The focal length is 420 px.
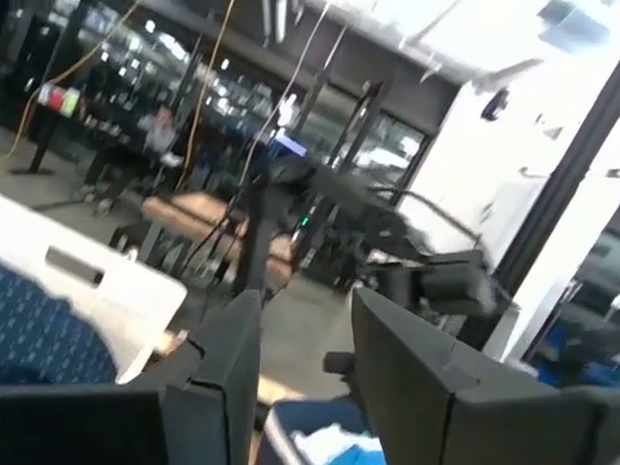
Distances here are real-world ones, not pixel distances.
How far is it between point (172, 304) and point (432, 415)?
502mm

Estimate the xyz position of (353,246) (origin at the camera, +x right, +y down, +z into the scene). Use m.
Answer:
(0.221, 0.071, 2.222)

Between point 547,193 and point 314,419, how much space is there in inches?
19.33

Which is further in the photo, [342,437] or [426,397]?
[342,437]

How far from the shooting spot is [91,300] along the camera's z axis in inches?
19.81

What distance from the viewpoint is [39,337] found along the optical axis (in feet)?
1.19

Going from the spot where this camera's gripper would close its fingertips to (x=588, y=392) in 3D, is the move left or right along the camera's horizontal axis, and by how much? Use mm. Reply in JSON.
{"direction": "right", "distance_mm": 25}

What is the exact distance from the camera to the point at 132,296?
0.52m

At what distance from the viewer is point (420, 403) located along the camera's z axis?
0.07 m

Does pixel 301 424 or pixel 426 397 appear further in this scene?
pixel 301 424

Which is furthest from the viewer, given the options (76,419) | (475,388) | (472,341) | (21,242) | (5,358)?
(472,341)

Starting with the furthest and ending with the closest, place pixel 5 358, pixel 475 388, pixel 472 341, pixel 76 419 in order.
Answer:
1. pixel 472 341
2. pixel 5 358
3. pixel 475 388
4. pixel 76 419

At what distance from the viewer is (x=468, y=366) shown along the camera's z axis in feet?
0.22

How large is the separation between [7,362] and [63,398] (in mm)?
401

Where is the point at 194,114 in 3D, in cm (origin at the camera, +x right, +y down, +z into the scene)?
(-124.1, -126.6, 439.7)

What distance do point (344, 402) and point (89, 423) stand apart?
2.260 feet

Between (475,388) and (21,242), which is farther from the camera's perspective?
(21,242)

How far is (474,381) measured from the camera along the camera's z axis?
2.48 inches

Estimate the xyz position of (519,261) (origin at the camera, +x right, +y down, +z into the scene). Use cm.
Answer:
(32.5, 4.5, 67.8)

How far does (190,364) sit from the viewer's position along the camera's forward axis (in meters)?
0.07

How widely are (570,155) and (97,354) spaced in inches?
27.41

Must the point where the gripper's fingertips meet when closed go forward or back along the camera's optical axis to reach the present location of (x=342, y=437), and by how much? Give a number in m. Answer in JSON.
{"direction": "forward", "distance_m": 0.486}

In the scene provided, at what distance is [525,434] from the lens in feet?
0.16

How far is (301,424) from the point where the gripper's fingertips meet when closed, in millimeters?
540

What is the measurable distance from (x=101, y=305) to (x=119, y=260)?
0.203 ft

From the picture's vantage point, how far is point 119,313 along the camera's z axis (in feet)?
1.66

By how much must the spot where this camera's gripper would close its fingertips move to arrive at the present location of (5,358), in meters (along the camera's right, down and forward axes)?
(-0.265, 0.090, 0.229)
